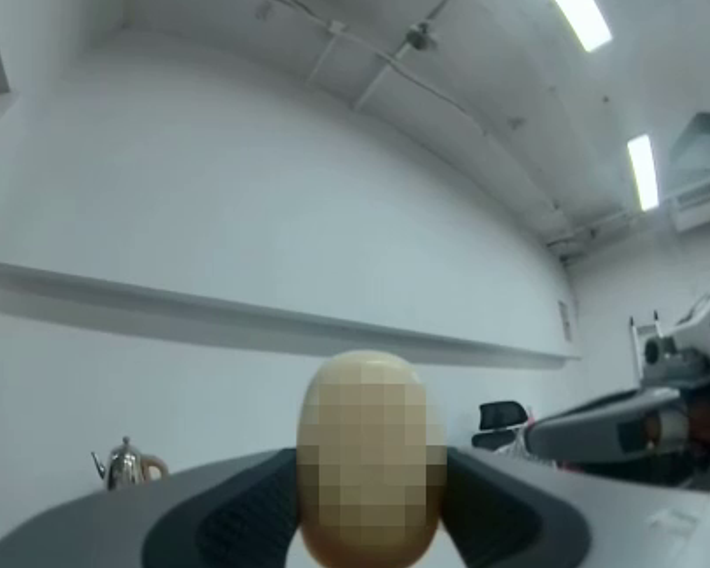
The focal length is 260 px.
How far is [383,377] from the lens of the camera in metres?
0.090

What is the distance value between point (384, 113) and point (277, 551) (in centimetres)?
232.2

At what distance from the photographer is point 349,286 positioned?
1211mm

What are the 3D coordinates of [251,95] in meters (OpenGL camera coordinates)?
(-0.573, 1.074, -1.316)

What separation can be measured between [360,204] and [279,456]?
1.460 m

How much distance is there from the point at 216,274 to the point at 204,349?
0.297m

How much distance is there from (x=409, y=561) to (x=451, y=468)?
0.123ft

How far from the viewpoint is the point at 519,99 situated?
1.819 meters

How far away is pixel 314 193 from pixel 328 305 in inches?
22.79

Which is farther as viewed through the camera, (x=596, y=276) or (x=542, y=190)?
(x=596, y=276)

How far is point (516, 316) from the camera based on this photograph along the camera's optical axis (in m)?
2.085

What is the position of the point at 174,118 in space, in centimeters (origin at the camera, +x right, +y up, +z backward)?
(-82.1, 79.0, -101.7)

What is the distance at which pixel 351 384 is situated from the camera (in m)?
0.089

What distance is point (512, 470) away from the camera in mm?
55

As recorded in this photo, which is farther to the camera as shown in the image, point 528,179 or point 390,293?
point 528,179

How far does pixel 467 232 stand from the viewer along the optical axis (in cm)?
203.1

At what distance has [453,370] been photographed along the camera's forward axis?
161.7 centimetres

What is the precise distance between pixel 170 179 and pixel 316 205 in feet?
2.120

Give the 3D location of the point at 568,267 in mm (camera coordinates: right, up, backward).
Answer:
(3547, 390, -3716)

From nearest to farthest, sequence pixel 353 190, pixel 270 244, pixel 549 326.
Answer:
pixel 270 244, pixel 353 190, pixel 549 326

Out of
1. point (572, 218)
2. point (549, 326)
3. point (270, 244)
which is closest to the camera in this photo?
point (270, 244)

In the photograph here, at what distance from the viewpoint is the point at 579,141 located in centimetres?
204.4

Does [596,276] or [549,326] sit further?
[596,276]
